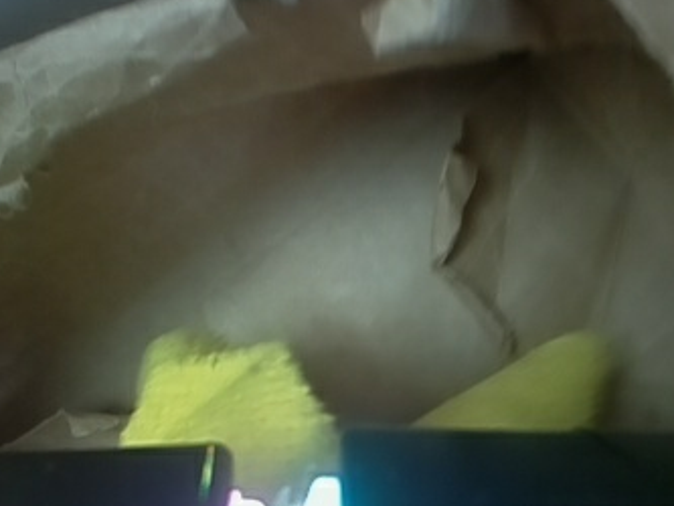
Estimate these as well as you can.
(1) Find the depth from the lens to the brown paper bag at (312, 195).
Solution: Relative to the camera, the brown paper bag at (312, 195) sits at a depth of 18.5cm.
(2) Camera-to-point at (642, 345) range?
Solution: The point at (642, 345) lies at roughly 16.7cm from the camera.
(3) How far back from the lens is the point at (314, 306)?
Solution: The point at (314, 306) lies at roughly 18.5cm from the camera.
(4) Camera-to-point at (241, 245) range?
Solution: From the look of it, the point at (241, 245) is 18.7cm from the camera.
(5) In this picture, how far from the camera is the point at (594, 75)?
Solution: Relative to the camera, the point at (594, 75) sits at a depth of 16.3cm.
